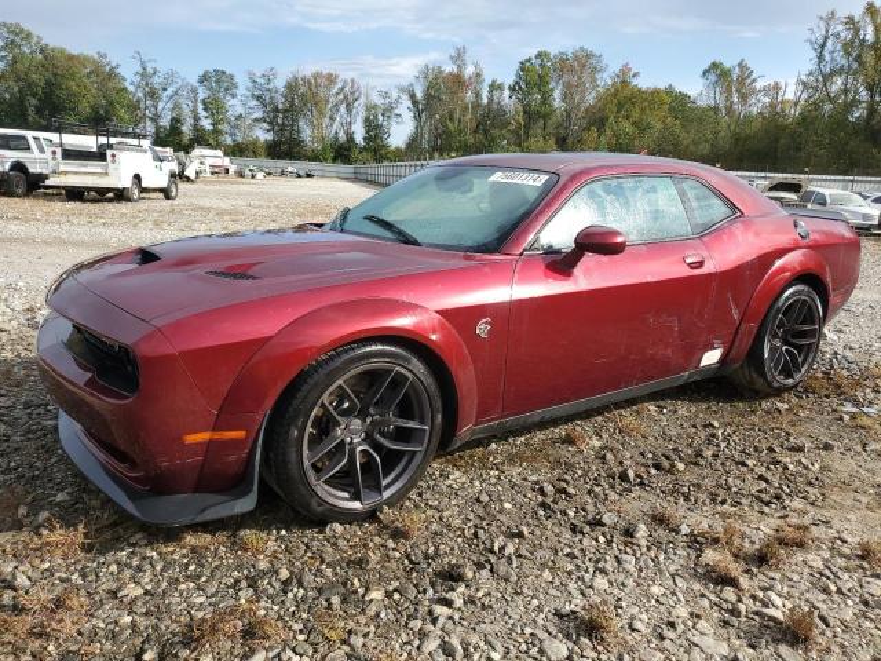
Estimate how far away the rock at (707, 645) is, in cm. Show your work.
Edge pixels: (689, 636), (729, 654)
True span ≈ 13.9 cm
Span in the image = √((729 − 689)² + (654 − 636)²) = 44 px
Focal length ≈ 710 px
Distance = focal length × true span / span in the image = 710 × 13.9 / 44 = 224.3 cm
